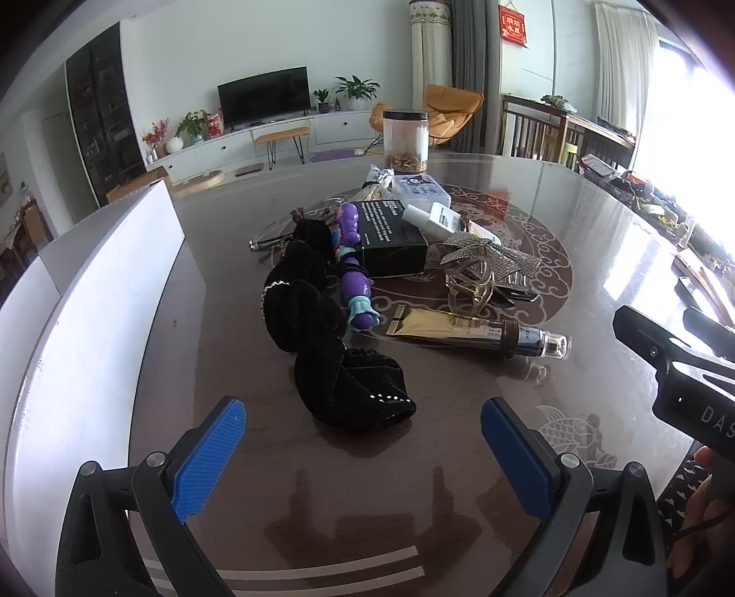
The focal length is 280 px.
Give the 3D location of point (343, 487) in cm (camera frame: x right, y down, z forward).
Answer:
(-1.1, 10.7, 15.9)

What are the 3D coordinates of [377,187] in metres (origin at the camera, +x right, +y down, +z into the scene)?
(0.024, -0.192, 0.384)

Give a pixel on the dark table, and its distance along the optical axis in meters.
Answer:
[528,221], 0.381 meters

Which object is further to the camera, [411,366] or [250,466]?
[411,366]

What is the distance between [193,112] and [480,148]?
328.4 centimetres

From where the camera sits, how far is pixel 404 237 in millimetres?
272

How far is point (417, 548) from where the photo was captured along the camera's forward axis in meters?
0.127

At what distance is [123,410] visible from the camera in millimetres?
169

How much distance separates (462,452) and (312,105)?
3509 millimetres

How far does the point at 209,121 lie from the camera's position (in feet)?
7.459

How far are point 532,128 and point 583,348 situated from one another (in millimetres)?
2882

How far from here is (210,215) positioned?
455 mm

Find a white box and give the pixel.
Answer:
(92, 299)

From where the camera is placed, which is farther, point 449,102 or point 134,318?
point 449,102

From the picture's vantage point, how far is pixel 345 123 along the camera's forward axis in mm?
2603

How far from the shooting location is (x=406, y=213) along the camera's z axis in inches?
11.07

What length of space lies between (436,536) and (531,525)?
6.6 centimetres

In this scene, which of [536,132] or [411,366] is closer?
[411,366]

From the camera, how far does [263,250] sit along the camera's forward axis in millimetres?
349
